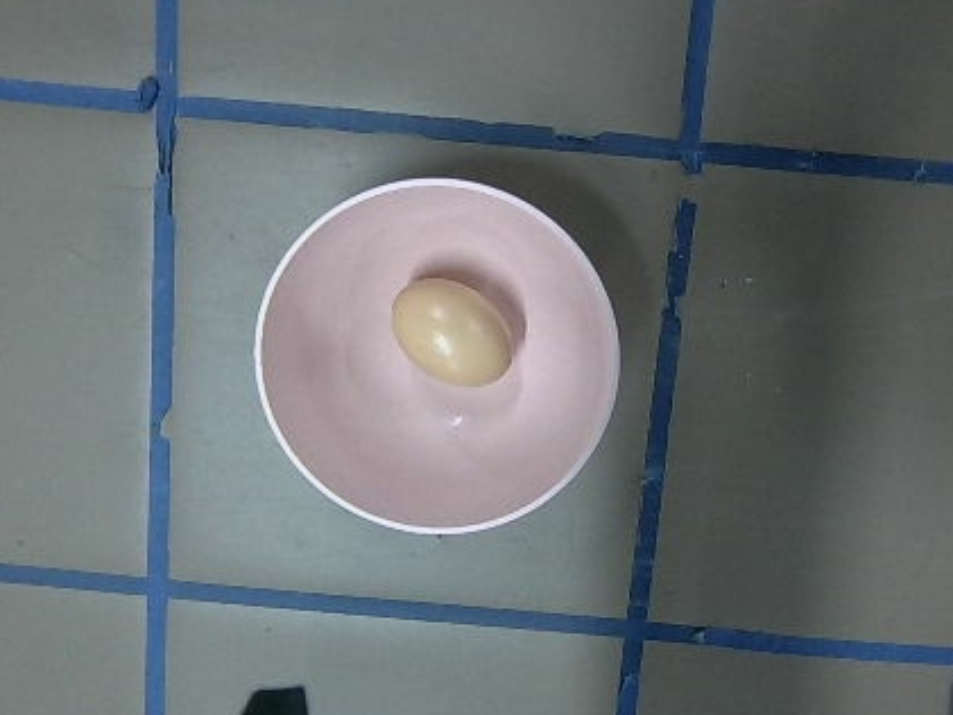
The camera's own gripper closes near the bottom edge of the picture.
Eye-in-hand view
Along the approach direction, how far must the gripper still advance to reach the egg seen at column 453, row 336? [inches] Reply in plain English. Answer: The forward distance from the fingertips along the approach axis to the egg seen at column 453, row 336 is 11.9 inches.
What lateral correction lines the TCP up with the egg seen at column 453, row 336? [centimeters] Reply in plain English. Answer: The left/right displacement of the egg seen at column 453, row 336 relative to the tool tip is 5.2 centimeters to the left.
